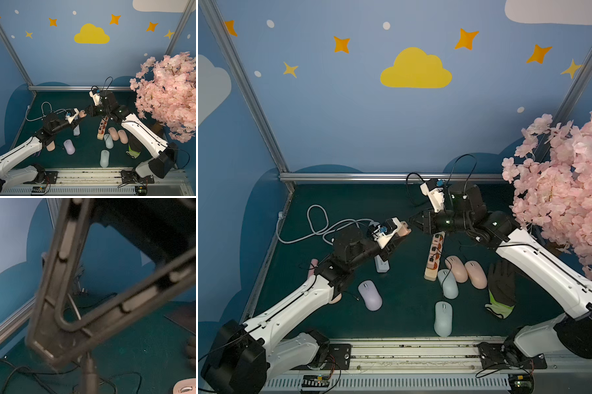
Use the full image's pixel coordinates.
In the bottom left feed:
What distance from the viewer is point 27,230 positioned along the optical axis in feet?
2.135

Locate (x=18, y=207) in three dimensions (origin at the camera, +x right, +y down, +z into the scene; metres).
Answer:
(-0.217, -0.219, 0.620)

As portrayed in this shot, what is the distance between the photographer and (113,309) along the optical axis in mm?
78

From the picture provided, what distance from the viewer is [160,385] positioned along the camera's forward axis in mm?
436

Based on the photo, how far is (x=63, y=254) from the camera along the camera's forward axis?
7.8 cm

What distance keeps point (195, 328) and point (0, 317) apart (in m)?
0.481

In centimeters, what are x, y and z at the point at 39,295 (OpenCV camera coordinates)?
(-2.0, 0.0, 7.5)

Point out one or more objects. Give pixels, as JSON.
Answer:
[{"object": "black plug", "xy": [89, 391]}]

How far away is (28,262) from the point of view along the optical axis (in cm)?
66.3

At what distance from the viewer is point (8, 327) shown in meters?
0.553

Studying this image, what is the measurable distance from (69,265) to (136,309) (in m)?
0.026

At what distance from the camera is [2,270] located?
58.3cm

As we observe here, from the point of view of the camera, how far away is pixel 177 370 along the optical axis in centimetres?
46.3

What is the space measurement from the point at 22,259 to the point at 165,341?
0.427m
